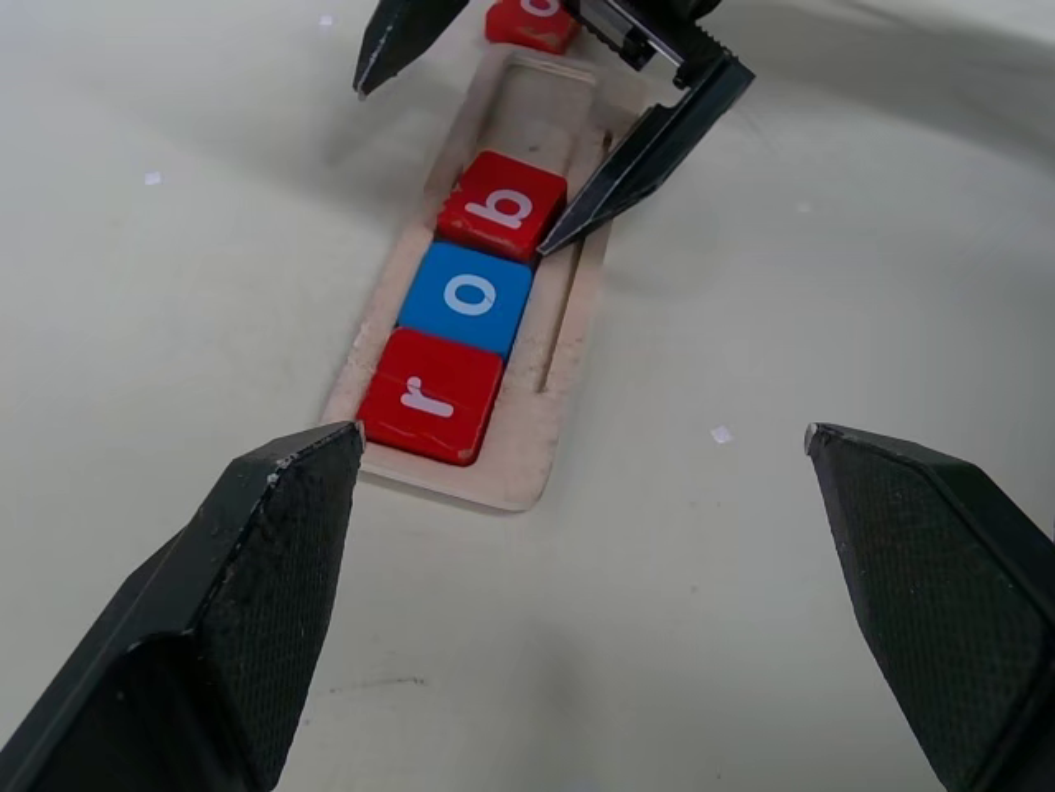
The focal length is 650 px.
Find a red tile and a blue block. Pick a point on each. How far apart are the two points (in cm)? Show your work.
Red tile: pixel (434, 386), depth ≈ 17.1 cm
Blue block: pixel (467, 297), depth ≈ 18.5 cm
Offset across the image ≈ 2.7 cm
Depth offset = 18.5 - 17.1 = 1.4 cm
Total distance = √(offset across the image² + depth offset²) = √(2.7² + 1.4²) = 3.0 cm
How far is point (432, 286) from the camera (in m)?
0.185
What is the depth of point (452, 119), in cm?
22.3
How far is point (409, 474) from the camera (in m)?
0.162
